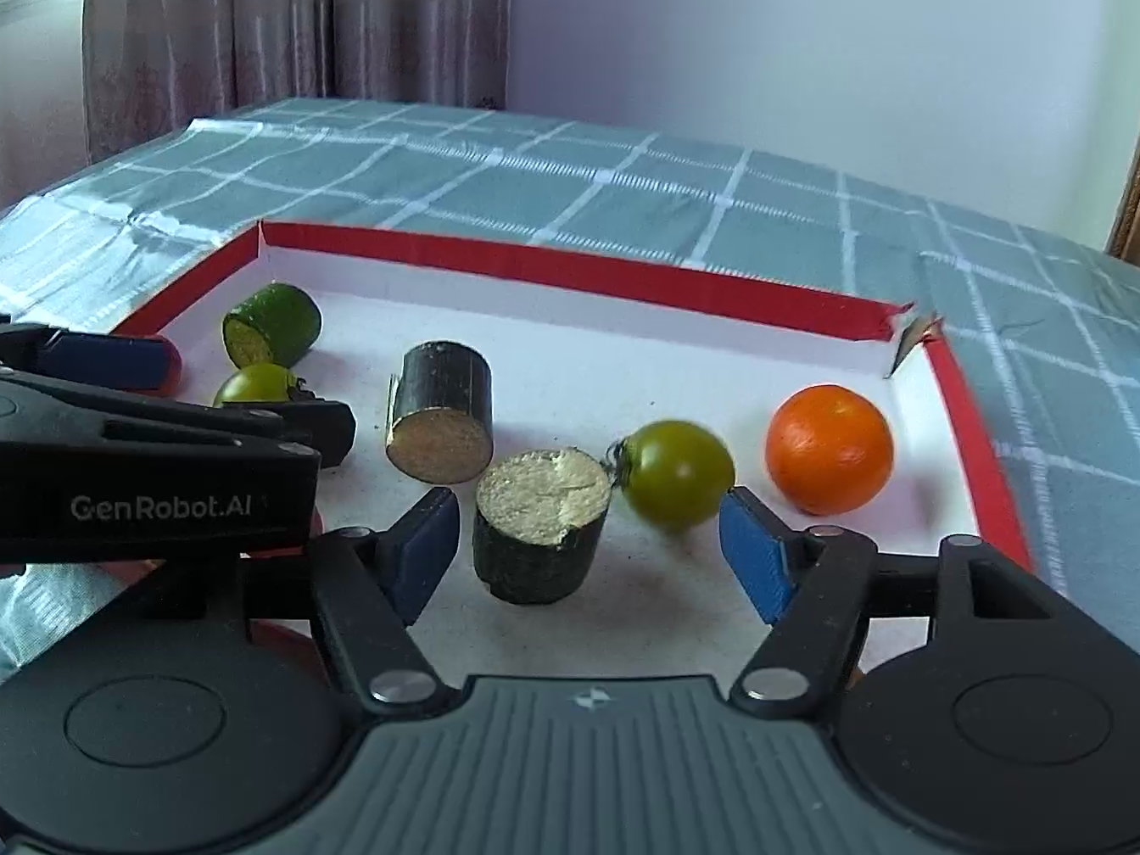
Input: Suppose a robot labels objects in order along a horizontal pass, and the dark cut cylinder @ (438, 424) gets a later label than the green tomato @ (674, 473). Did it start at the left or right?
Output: Right.
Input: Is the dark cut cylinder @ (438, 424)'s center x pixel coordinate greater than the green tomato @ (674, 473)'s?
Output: No.
